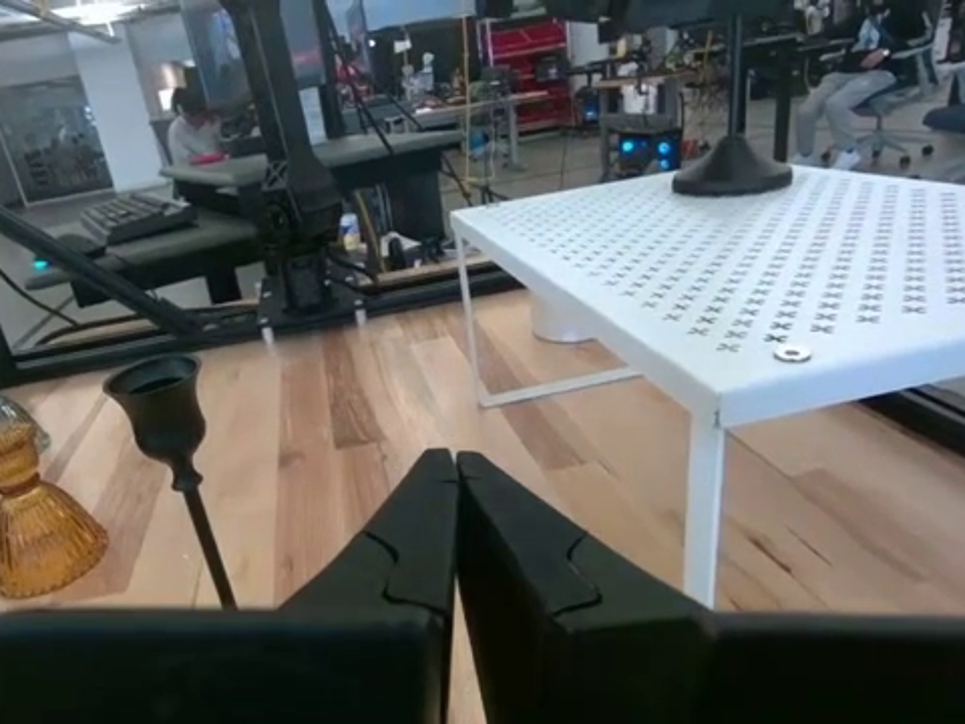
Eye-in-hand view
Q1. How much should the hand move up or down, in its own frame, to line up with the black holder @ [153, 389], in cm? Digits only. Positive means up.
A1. -2.4

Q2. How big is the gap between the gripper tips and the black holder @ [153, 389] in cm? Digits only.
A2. 13.2

